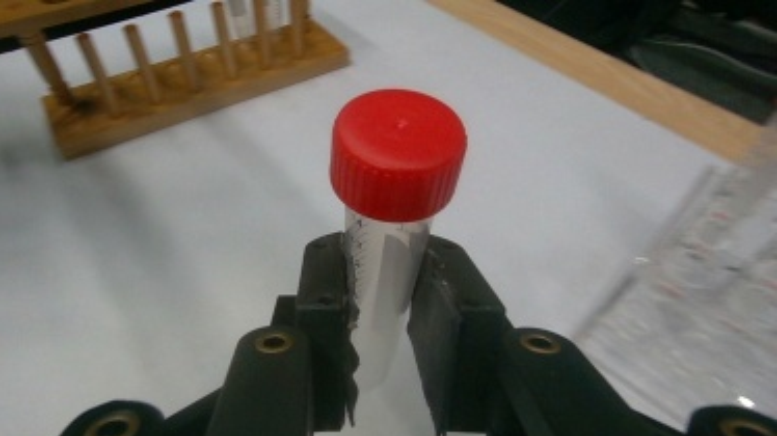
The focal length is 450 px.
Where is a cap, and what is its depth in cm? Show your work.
Position in the image: (399, 129)
Opposite edges: (393, 221), (403, 91)
Size in pixels = sqrt((403 - 393)^2 + (221 - 91)^2) = 130 px
True size ≈ 1.9 cm
Depth = focal length * true size / size in pixels = 450 * 1.9 / 130 = 6.6 cm
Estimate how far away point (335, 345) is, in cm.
7.6
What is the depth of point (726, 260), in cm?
17.6
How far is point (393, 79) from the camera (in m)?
0.38
